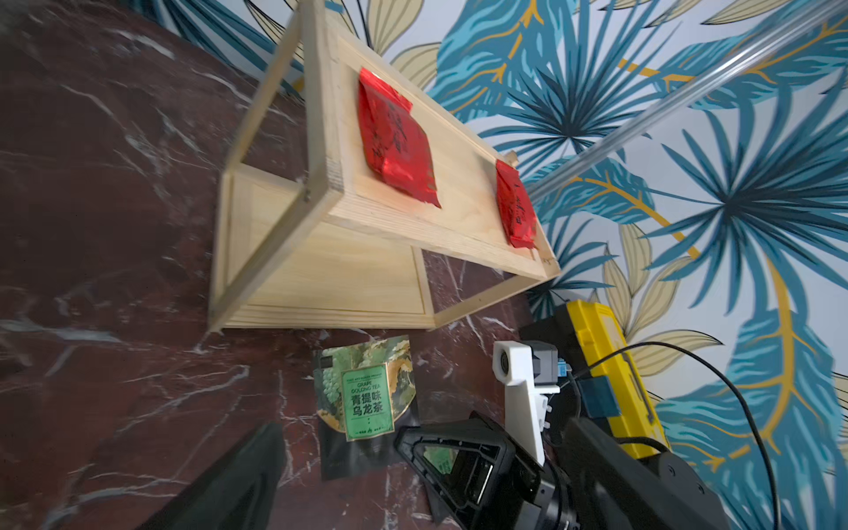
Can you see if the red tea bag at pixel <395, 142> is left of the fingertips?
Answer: yes
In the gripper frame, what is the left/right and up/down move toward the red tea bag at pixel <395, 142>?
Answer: 1.9 cm to the left, then 6.6 cm up
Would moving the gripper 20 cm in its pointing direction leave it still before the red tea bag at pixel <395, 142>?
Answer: no
